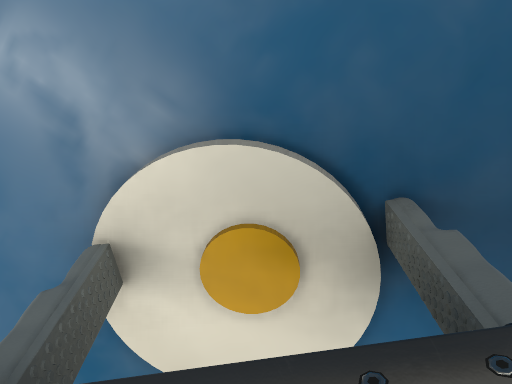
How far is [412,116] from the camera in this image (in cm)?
14.5

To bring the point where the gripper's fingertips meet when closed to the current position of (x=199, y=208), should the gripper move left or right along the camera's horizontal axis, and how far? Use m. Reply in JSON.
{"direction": "left", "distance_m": 0.019}

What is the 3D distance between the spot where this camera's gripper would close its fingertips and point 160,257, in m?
0.037

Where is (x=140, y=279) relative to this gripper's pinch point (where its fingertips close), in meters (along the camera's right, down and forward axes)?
(-0.046, 0.016, 0.005)

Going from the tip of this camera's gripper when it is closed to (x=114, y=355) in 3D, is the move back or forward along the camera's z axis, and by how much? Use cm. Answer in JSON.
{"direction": "forward", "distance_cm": 3.2}

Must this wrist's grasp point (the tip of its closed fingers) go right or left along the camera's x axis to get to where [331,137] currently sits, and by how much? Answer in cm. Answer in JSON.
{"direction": "right", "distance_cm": 3.1}

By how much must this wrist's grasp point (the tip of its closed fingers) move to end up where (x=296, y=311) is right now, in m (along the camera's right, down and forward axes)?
(0.020, 0.030, 0.007)

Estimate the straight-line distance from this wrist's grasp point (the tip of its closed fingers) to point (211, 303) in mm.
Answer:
32

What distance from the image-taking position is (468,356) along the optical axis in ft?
0.222

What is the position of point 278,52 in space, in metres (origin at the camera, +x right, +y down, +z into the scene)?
(0.008, -0.048, 0.140)

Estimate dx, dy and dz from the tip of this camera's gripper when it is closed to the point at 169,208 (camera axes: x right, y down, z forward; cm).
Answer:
(-3.1, -1.4, -0.8)

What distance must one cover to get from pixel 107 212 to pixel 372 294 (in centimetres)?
11.2

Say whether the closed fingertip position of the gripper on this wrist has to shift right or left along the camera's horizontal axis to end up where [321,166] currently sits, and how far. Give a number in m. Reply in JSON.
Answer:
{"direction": "right", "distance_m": 0.028}

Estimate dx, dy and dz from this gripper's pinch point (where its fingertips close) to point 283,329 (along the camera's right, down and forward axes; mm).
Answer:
(15, 39, 11)

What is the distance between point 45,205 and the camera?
0.167 metres

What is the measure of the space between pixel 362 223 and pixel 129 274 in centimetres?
9.7

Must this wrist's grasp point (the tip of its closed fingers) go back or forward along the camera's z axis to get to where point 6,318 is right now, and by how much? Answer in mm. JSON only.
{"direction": "forward", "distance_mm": 27}

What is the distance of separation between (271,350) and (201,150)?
3.76 inches

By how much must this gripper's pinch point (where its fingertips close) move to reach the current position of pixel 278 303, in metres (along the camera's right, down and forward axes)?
(0.012, 0.025, 0.001)

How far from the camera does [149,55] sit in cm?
14.2
